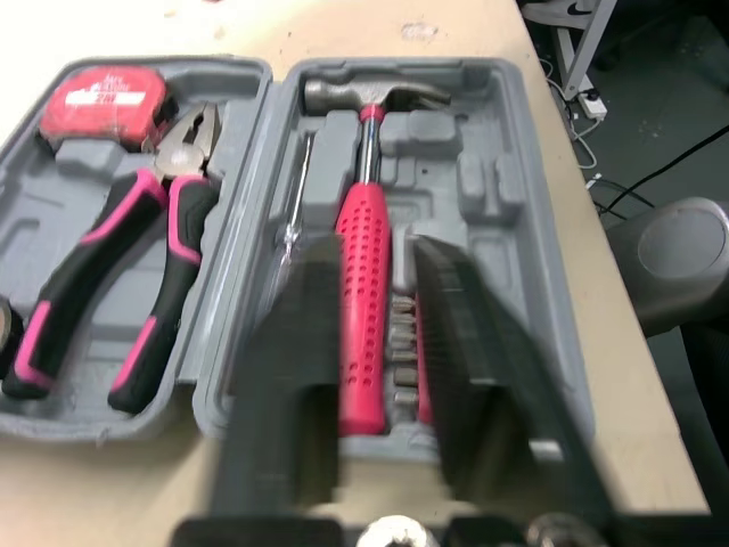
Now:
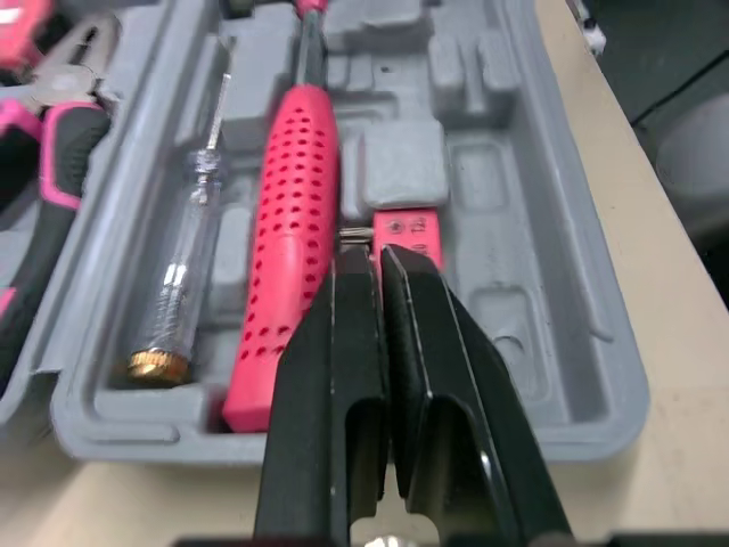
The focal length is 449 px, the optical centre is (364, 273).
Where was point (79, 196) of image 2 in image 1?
[197, 251]
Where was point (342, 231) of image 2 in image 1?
[393, 298]
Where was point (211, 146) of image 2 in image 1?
[293, 220]
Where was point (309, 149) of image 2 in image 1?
[371, 234]
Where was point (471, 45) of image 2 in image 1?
[490, 162]
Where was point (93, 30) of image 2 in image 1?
[201, 116]
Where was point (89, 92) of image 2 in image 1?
[199, 167]
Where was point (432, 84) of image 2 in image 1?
[460, 191]
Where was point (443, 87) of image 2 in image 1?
[469, 195]
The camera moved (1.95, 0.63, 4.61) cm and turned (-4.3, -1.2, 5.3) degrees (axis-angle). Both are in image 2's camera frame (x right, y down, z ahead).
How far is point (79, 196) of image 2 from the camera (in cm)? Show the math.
Match in image 1: (197, 251)
Lens distortion: small
With the camera's turn undone = (197, 251) rotated by (4.3, 1.2, -5.3) degrees = (204, 232)
Shift in x = 204 - 79 = 125 px
Pixels from centre = 204 - 364 = -160 px
Depth = (focal length * move right - pixels from centre * move ahead) / shift = (449 * 1.95 - (-160) * 4.61) / 125 = (875.55 - (-737.6)) / 125 = 1613.15 / 125 = 12.9 cm
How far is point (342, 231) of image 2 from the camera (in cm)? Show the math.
Match in image 1: (393, 298)
Lens distortion: small
With the camera's turn undone = (393, 298) rotated by (4.3, 1.2, -5.3) degrees = (403, 261)
Shift in x = 403 - 342 = 61 px
Pixels from centre = 403 - 364 = 39 px
Depth = (focal length * move right - pixels from centre * move ahead) / shift = (449 * 1.95 - 39 * 4.61) / 61 = (875.55 - 179.79) / 61 = 695.76 / 61 = 11.4 cm
